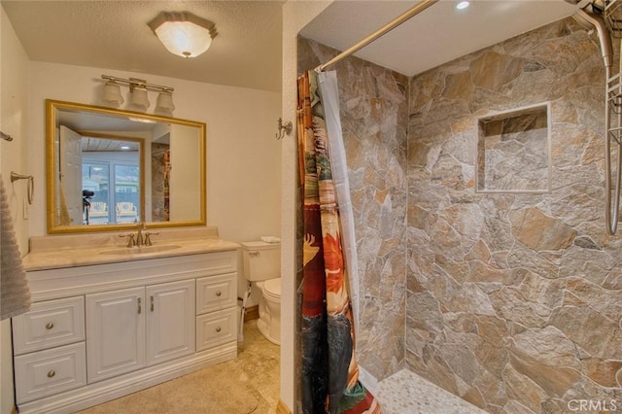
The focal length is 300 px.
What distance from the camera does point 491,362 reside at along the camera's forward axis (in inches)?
65.7

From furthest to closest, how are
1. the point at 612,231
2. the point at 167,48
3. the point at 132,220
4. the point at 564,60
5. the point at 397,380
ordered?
the point at 132,220 > the point at 397,380 > the point at 167,48 > the point at 564,60 > the point at 612,231

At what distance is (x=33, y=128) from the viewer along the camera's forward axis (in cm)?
205

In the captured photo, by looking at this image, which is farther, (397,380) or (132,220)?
(132,220)

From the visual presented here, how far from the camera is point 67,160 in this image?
7.12ft

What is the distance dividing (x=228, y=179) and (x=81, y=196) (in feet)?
3.73

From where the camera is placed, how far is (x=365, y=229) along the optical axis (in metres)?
1.84

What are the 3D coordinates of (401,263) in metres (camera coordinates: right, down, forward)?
(0.64, 0.40, 2.08)

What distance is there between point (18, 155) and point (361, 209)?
2.11m

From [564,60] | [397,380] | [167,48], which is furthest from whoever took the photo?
[397,380]

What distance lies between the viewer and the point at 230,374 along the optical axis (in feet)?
6.86

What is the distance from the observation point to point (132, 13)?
1571 mm

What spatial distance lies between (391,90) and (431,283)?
131 cm

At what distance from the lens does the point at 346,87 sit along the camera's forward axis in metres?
1.74

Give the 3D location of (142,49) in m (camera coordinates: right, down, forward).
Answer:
(-1.12, -1.05, 1.95)

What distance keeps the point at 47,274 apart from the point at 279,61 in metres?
2.00

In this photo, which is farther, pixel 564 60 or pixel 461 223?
pixel 461 223

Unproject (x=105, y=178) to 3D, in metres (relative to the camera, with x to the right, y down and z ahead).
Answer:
(-1.59, -0.22, 2.28)

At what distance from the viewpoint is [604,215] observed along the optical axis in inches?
52.2

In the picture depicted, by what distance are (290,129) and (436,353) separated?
66.9 inches

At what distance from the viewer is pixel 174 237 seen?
8.32 ft

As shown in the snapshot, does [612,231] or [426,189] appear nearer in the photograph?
[612,231]

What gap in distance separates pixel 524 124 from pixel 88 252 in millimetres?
2863
